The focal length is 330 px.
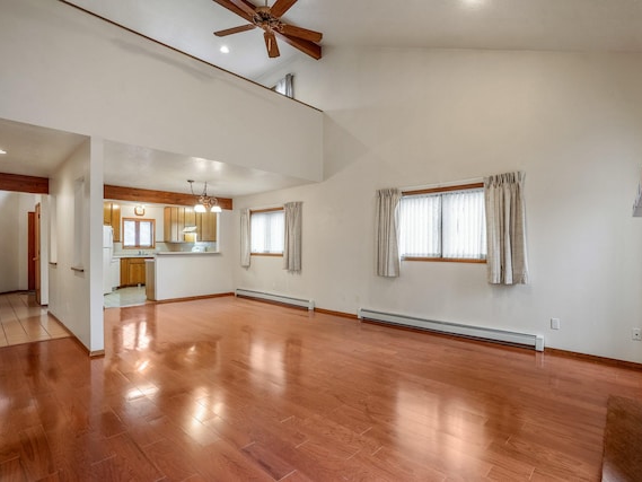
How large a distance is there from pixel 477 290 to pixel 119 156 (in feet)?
16.7

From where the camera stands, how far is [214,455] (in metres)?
2.00

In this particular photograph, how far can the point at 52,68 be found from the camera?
3.38m

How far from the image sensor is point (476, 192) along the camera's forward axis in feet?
14.3

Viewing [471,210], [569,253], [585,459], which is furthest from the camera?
[471,210]

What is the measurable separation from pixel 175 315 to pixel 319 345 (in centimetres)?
315

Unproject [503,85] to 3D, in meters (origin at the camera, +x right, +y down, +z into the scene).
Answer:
(2.35, -2.00, 4.11)

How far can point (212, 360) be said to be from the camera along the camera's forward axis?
3.66 m

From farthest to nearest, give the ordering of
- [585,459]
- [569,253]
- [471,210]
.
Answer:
[471,210], [569,253], [585,459]

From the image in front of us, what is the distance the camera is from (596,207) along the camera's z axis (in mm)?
3465

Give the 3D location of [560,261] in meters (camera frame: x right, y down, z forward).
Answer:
(2.78, 0.24, 3.70)

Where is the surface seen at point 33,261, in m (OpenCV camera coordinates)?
(-7.49, 0.53, 8.98)

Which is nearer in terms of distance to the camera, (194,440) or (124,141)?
(194,440)

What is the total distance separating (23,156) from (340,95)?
15.8 ft

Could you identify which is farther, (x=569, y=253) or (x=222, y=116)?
(x=222, y=116)

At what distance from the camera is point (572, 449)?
198cm

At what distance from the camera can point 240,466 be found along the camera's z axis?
1888 mm

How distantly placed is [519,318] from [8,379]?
5.42m

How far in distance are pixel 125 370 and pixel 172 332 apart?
148cm

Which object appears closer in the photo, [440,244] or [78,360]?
[78,360]

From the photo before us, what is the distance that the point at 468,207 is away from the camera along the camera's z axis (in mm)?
4445

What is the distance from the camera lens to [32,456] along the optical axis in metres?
2.04

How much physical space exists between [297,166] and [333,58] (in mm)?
2273
